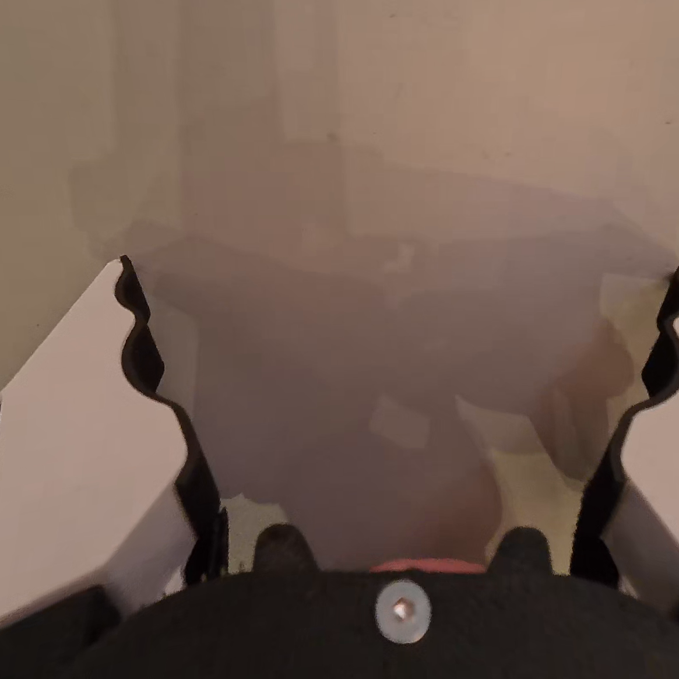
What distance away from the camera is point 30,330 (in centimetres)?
15.1

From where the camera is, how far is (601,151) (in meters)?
0.128

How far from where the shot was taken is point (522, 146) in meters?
0.131

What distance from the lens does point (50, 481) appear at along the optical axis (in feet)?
0.246

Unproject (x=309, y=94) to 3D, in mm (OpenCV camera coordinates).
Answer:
(-8, -77, 141)

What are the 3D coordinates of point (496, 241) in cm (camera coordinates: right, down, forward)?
(4.8, -3.0, 13.2)

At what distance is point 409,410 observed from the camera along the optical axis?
135 mm

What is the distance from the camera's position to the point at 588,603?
1.99 inches

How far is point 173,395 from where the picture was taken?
0.145 meters

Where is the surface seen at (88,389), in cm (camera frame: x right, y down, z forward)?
(-4.2, 0.7, 8.9)

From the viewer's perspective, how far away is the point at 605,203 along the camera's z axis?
12.8cm

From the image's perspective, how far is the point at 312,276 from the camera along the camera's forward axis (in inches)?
5.51
